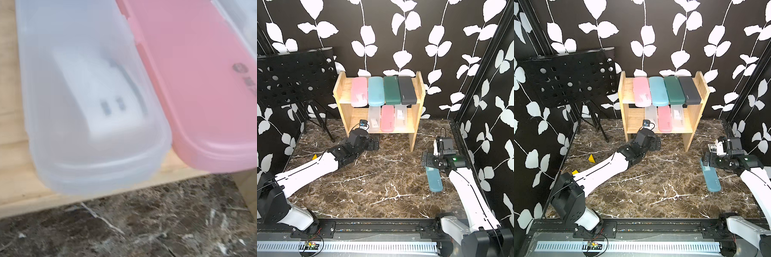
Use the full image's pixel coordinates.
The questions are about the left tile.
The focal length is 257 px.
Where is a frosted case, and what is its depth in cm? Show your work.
Pixel: (86, 83)
Edge pixels: (21, 87), (137, 52)
Apparent span = sqrt((137 - 21)^2 + (87 - 52)^2) = 121 px
Real span: about 7.5 cm
Depth = focal length * real span / apparent span = 257 * 7.5 / 121 = 15.9 cm
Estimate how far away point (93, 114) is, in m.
0.135
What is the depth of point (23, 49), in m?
0.159
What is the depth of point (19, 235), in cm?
32.1
